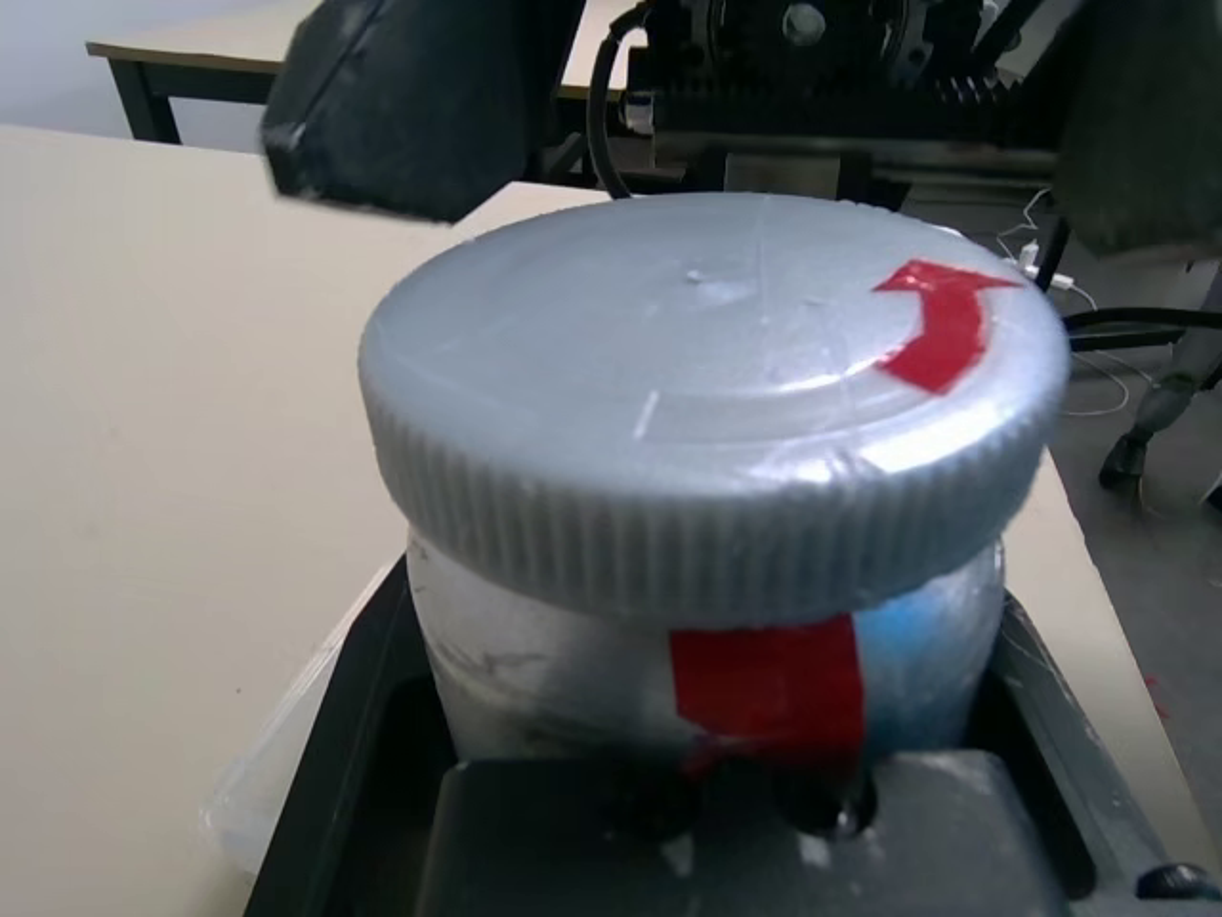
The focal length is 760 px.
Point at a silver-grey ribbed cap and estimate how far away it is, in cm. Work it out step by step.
Location: (711, 411)
Edges: (369, 411), (1054, 411)
Apparent size = 1054 − 369 = 685 px
Actual size ≈ 5.7 cm
Distance from the camera = focal length × actual size / apparent size = 760 × 5.7 / 685 = 6.3 cm
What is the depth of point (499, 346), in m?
0.07
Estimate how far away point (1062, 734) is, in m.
0.07
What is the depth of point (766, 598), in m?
0.06
